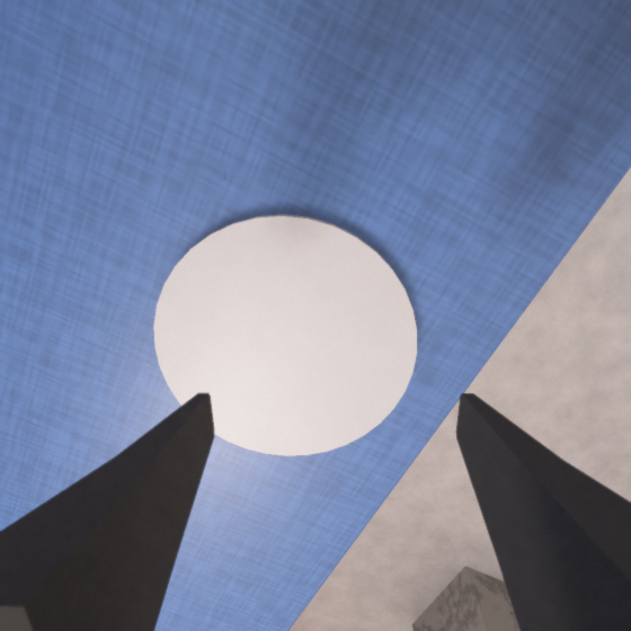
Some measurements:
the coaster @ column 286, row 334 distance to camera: 15.4 cm.
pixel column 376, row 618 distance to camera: 121.0 cm.
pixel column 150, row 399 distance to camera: 17.1 cm.
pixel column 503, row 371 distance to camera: 90.4 cm.
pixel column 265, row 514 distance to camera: 19.2 cm.
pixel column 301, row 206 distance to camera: 14.1 cm.
